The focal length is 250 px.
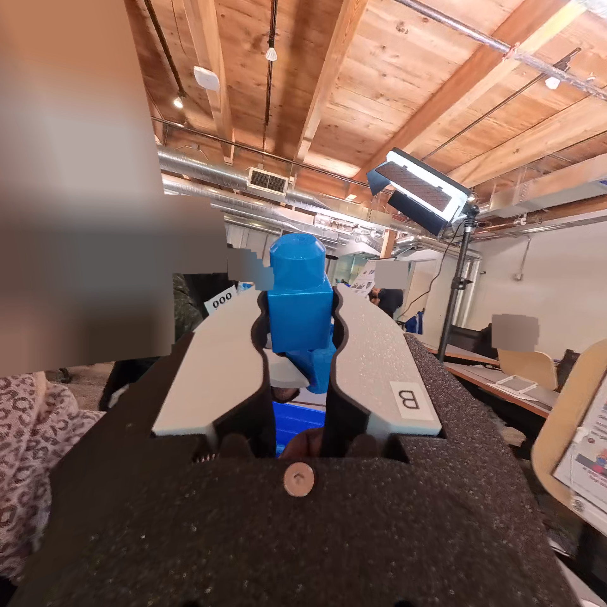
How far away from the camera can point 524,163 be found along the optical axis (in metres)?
3.04

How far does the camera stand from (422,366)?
8.0 cm

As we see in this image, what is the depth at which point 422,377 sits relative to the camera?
0.252 ft

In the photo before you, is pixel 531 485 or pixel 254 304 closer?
pixel 254 304

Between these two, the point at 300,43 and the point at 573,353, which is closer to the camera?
the point at 573,353

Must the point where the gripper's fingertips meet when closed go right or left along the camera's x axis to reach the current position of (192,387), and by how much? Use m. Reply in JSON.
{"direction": "left", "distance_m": 0.030}

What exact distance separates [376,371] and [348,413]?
0.052 ft

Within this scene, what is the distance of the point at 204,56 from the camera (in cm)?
252.7

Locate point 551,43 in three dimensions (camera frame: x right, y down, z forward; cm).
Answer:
(204.2, -214.1, 209.7)

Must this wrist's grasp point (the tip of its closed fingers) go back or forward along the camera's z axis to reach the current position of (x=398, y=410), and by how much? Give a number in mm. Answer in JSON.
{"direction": "back", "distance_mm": 77}

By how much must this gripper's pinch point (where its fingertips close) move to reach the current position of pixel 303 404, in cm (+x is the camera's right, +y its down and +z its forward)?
(0.0, 30.1, 59.3)

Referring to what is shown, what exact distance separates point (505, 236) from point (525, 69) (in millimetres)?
3249

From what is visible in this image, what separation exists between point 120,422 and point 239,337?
39 mm

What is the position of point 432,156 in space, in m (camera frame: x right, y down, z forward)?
(1.981, -2.263, 3.915)

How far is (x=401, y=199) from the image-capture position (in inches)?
37.91

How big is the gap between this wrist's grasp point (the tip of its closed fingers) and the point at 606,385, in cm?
45.9

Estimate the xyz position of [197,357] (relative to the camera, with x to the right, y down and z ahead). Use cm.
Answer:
(-3.4, 1.7, 8.2)

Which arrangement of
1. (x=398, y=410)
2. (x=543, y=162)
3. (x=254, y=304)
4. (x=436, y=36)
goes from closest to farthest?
1. (x=398, y=410)
2. (x=254, y=304)
3. (x=436, y=36)
4. (x=543, y=162)

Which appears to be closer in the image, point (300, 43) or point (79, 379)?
point (79, 379)

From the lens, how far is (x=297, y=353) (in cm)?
17.5

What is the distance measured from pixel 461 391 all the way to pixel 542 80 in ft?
12.64

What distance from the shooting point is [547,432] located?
37.0 centimetres

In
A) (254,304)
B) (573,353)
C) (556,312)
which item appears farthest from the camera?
(556,312)

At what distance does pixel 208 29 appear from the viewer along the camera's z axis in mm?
2338

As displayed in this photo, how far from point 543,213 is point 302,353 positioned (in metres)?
5.05

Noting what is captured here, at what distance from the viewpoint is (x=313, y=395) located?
0.81 m

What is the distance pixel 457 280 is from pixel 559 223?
5.00 metres
